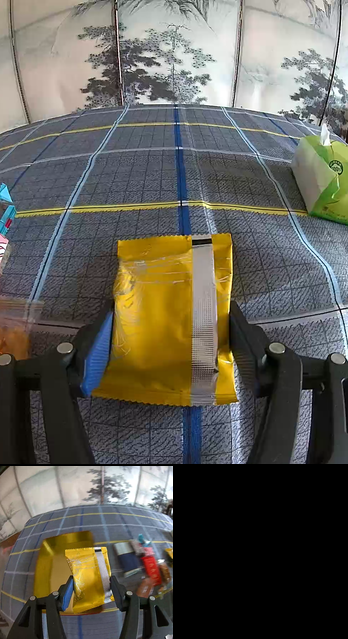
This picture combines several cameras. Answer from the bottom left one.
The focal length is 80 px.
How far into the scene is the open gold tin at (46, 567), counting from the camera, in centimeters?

From the viewpoint of this photo, the open gold tin at (46, 567) is 25.7 cm away.

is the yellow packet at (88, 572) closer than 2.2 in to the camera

no

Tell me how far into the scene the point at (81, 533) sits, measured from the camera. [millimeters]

The distance from the camera to the point at (81, 533) is 269 mm.

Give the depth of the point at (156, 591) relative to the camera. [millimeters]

The estimated depth of the point at (156, 591) from the camera is 164 mm.

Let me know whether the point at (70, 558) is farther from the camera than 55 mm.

yes

